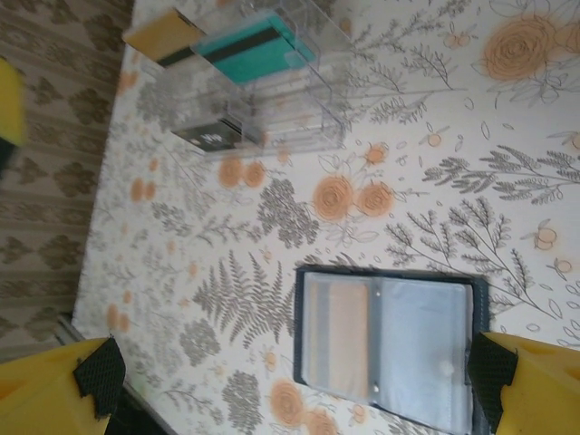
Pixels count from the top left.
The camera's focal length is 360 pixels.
Input: Find a black card and give the pixel.
Output: <213, 136>
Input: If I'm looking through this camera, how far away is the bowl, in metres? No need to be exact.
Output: I can't find the bowl in this picture.
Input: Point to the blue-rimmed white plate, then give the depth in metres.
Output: I don't see the blue-rimmed white plate anywhere in the frame.
